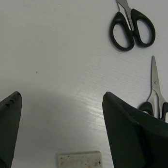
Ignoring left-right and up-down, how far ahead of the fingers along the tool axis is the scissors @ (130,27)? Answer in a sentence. The forward distance from the fingertips along the gripper's axis to the scissors @ (130,27) is 0.143 m.
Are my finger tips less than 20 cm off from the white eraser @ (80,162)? Yep
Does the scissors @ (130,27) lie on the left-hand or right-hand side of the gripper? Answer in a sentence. To grasp the scissors @ (130,27), the jaws have to slide right.
